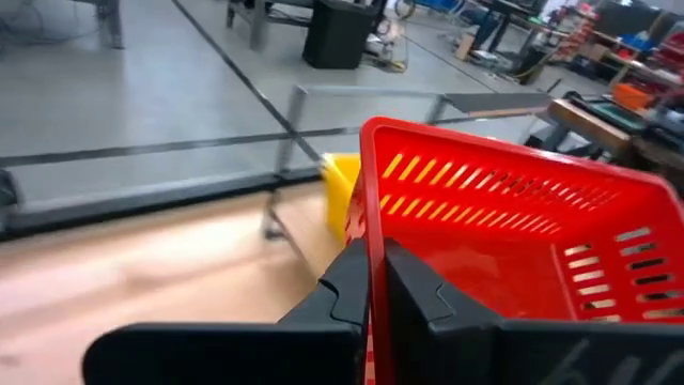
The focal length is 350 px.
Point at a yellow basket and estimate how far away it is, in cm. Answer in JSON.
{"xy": [340, 164], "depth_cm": 35.0}
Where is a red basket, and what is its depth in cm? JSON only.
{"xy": [547, 229], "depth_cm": 20.8}
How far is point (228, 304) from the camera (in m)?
0.32
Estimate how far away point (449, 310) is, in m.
0.06
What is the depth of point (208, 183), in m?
0.41
